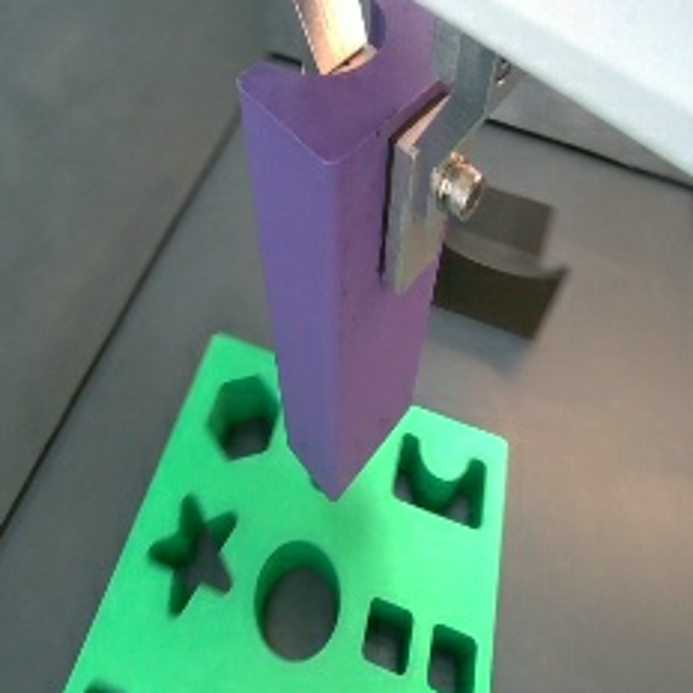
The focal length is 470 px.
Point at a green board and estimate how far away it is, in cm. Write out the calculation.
Pixel: (407, 560)
Edges: (137, 520), (501, 548)
Apparent size = √((501 − 137)² + (548 − 520)²) = 365 px
Real size ≈ 23.5 cm
Depth = focal length × real size ÷ apparent size = 470 × 23.5 ÷ 365 = 30.3 cm
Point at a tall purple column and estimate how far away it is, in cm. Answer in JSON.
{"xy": [347, 347], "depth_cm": 16.2}
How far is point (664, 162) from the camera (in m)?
0.54
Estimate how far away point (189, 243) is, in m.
0.47
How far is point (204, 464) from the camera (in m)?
0.32
